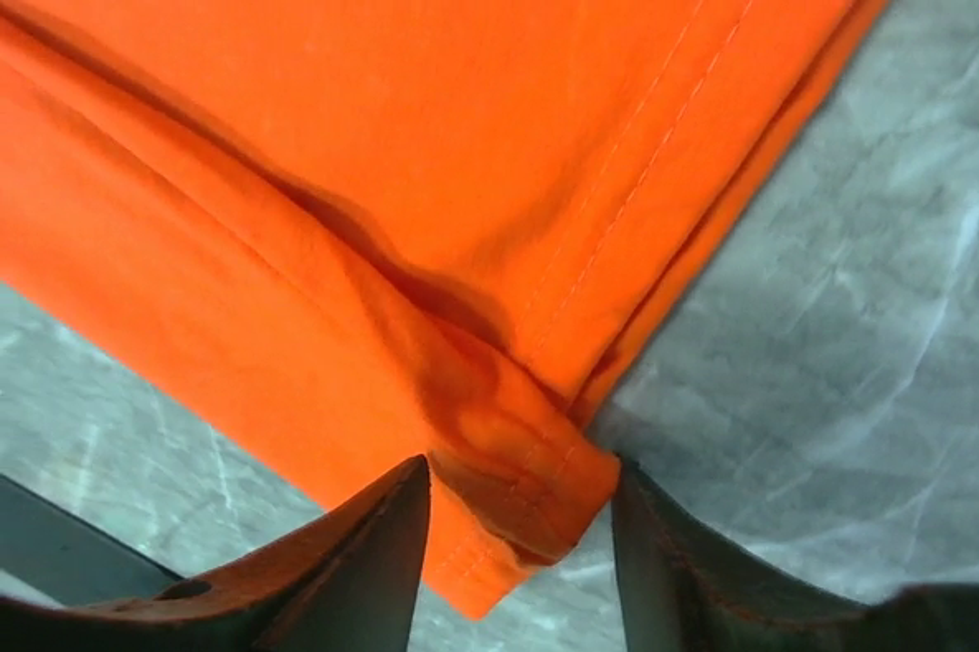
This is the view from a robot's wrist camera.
Can you confirm the orange cloth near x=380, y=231 lies to the right of the end effector? Answer in JSON.
Answer:
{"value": false}
Question for the scene: gripper goes 2.2 inches ahead in its facing direction — is the orange cloth still beyond it? Answer in JSON.
Answer:
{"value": false}
